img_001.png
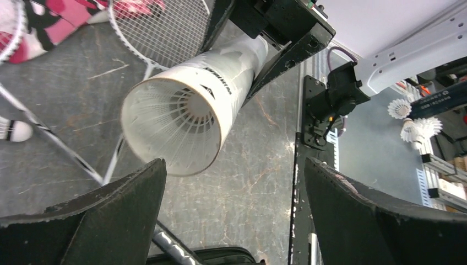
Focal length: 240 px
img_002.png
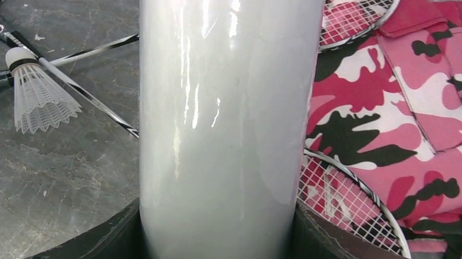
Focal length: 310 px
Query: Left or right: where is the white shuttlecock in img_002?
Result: Left
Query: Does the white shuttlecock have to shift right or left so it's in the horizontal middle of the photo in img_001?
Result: Right
